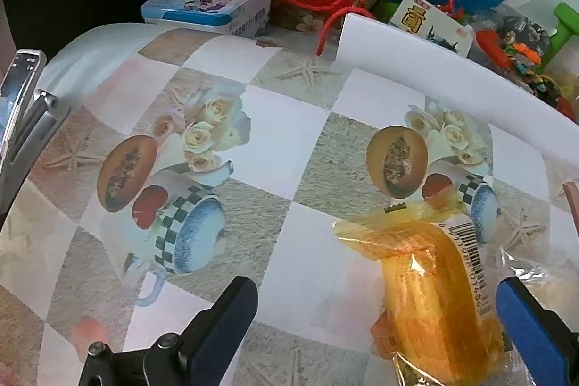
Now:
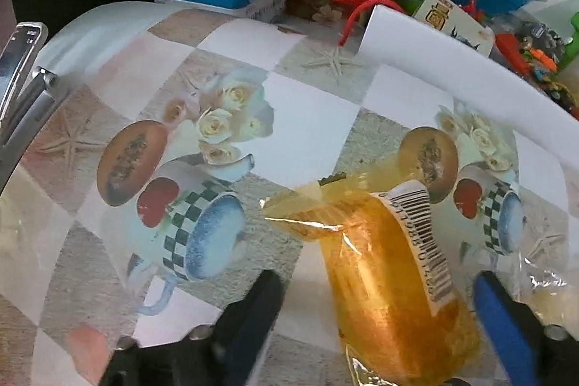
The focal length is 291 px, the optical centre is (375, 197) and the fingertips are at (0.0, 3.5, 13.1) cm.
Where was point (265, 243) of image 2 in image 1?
[243, 239]
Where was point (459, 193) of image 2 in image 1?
[428, 188]
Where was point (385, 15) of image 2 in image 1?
[356, 22]
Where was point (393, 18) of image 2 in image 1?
[364, 24]
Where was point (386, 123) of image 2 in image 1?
[355, 125]
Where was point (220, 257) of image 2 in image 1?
[204, 253]
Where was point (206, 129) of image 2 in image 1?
[191, 140]
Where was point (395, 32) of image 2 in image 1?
[367, 38]
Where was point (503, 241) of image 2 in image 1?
[476, 233]
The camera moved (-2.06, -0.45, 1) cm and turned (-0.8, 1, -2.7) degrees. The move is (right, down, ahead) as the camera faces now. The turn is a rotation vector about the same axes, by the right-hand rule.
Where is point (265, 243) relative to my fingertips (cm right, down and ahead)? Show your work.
Same point in image 1: (243, 239)
Lens distortion: too large to triangulate
Depth ≈ 12.7 cm
Right of the camera ≈ -5.1 cm
Down from the camera ≈ 2.1 cm
Offset = (right, down, depth) − fingertips = (-5.1, 2.1, 12.7) − (0.0, 3.5, 13.1) = (-5.1, -1.4, -0.4) cm
Would the fingertips close on that exact spot? no
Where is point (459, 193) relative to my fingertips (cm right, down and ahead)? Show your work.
Same point in image 1: (428, 188)
Lens distortion: small
Without the rotation = (428, 188) rotated by (0.8, -1, 2.7) degrees = (423, 186)
Parallax in x = 423 − 459 = -36 px
Pixels from centre = 423 − 375 = 48 px
Depth = (focal length × move right − pixels from centre × move ahead) ÷ parallax = (291 × (-2.06) − 48 × 1) ÷ (-36) = (-599.46 − 48) ÷ (-36) = -647.46 ÷ (-36) = 18.0 cm
Right of the camera ≈ 5.4 cm
Down from the camera ≈ -0.3 cm
Offset = (right, down, depth) − fingertips = (5.4, -0.3, 18.0) − (0.0, 3.5, 13.1) = (5.4, -3.8, 4.9) cm
Would the fingertips close on that exact spot? no
